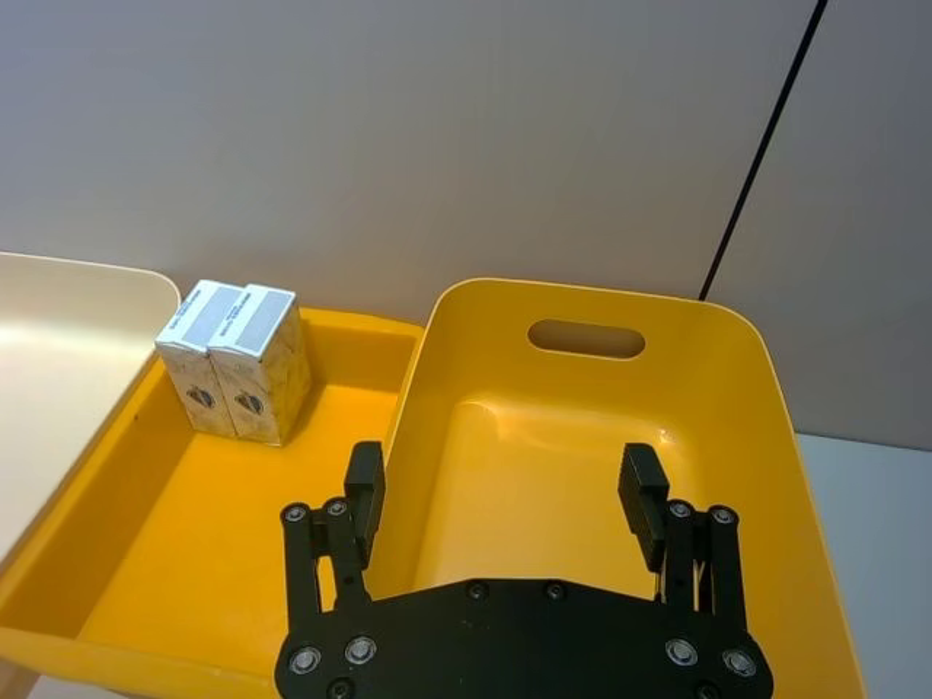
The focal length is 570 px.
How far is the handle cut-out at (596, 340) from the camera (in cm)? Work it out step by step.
Real size ≈ 8.2 cm
Edges: (527, 332), (645, 346)
Size in pixels = √((645 − 527)² + (346 − 332)²) = 119 px
Depth = focal length × real size / size in pixels = 570 × 8.2 / 119 = 39.3 cm
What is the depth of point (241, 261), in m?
0.412
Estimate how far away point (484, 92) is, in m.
0.295
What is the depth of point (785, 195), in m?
0.306
